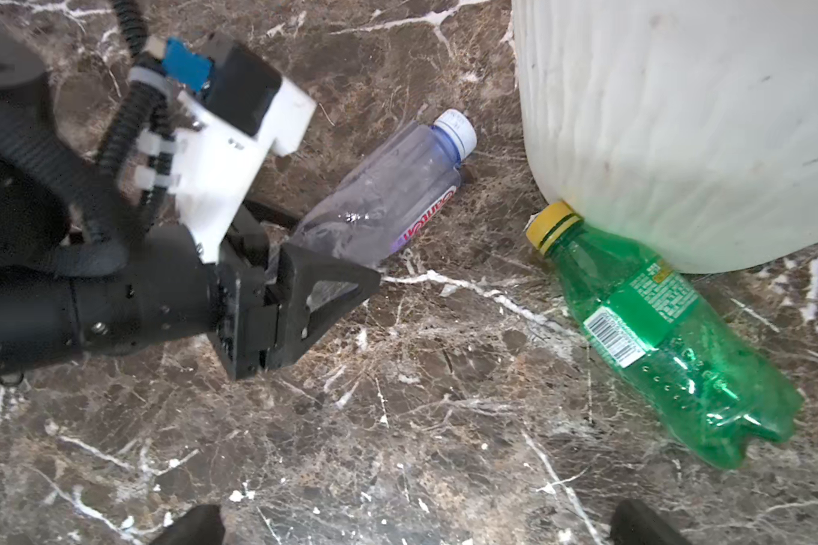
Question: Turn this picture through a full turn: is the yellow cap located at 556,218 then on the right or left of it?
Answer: right

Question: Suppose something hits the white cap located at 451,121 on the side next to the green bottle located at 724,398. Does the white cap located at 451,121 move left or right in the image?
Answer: left

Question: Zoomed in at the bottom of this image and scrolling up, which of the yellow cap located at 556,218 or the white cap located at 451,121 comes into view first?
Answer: the yellow cap

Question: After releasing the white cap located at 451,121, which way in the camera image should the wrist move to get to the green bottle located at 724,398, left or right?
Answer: right

